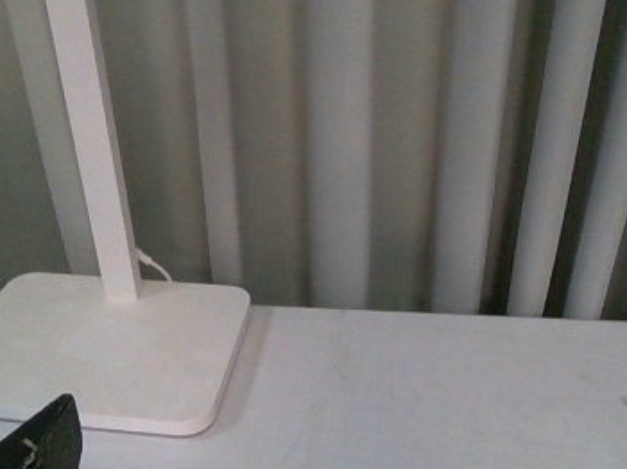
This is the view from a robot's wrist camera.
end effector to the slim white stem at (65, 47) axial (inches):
15
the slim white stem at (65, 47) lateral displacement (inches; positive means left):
+6
